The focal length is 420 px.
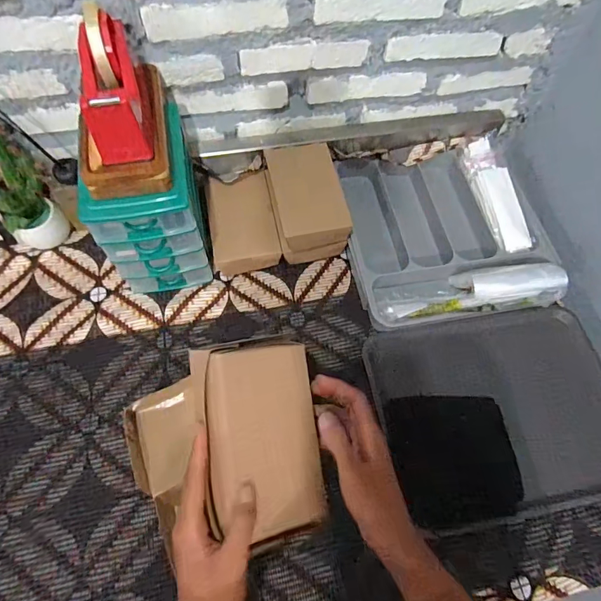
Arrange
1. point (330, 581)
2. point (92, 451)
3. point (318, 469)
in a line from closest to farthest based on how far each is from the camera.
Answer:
1. point (318, 469)
2. point (330, 581)
3. point (92, 451)

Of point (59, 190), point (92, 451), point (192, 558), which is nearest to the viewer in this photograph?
point (192, 558)

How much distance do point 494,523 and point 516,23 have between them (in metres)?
0.729

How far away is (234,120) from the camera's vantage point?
28.00 inches

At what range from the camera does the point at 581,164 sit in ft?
2.435

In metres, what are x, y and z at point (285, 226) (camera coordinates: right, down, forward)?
(-0.022, -0.118, 0.667)

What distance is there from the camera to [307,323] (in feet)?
2.229

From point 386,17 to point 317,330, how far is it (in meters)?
0.469

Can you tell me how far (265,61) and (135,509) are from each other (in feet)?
2.138

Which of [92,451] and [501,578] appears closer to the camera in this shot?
[501,578]

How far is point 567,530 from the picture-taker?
1.800ft

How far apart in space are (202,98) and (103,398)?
1.563 feet

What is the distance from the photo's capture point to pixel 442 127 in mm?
789

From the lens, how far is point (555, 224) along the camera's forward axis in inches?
31.49

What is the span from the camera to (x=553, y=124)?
2.508 ft

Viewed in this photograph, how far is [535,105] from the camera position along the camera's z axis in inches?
30.25

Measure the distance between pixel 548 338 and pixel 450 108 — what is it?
0.443 metres

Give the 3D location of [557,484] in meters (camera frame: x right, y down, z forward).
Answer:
(0.362, 0.259, 0.584)

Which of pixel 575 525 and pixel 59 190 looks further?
pixel 59 190

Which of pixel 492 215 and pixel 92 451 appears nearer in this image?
pixel 92 451

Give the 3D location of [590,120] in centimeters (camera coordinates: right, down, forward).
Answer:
(49.9, -30.8, 70.5)

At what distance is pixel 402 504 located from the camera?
37.2 centimetres

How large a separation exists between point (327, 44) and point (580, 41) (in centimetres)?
41.8
